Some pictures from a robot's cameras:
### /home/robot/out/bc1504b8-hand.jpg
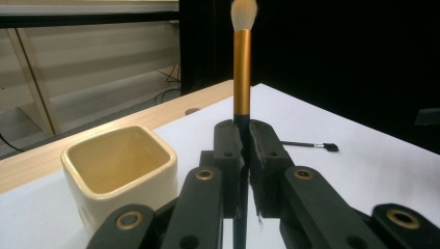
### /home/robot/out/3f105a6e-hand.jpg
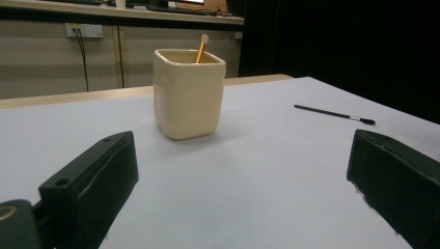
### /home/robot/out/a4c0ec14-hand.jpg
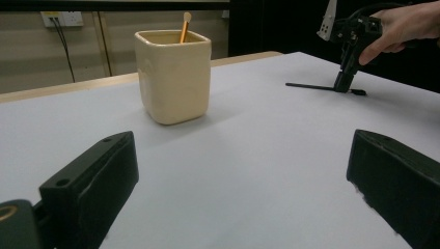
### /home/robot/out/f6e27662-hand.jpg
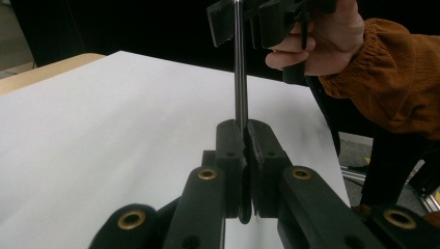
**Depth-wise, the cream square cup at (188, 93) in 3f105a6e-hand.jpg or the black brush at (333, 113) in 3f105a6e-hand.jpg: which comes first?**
The cream square cup.

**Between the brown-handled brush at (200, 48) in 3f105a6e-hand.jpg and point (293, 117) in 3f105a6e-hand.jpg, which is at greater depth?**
Point (293, 117) in 3f105a6e-hand.jpg.

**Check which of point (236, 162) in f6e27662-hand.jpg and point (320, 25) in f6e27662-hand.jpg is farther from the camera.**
Point (320, 25) in f6e27662-hand.jpg.

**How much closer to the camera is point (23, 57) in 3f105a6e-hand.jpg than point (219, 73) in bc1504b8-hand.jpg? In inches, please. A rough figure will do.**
17 in.

